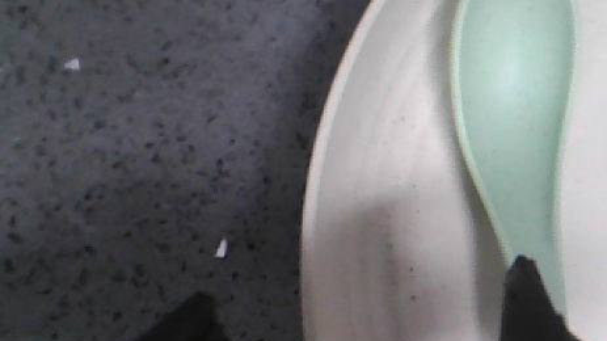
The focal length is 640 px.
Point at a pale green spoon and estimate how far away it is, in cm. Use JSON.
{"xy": [513, 41], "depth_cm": 16.0}
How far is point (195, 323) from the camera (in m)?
0.10
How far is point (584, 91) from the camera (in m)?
0.19
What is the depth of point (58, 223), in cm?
15.5
